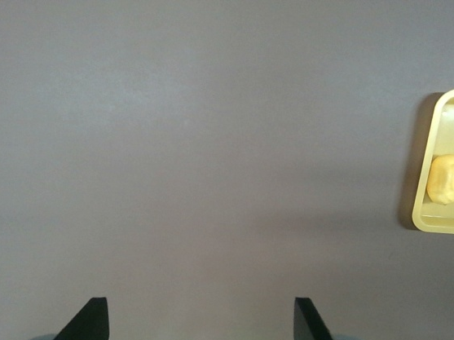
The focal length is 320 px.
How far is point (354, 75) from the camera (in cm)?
57.0
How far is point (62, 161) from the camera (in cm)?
64.0
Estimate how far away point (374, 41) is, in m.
0.56
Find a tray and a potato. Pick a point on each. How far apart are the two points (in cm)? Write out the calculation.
Tray: at (420, 214), depth ≈ 60.8 cm
Potato: at (447, 178), depth ≈ 57.3 cm
Offset across the image ≈ 7.2 cm
Depth offset = 60.8 - 57.3 = 3.5 cm
Distance = √(offset across the image² + depth offset²) = √(7.2² + 3.5²) = 8.0 cm
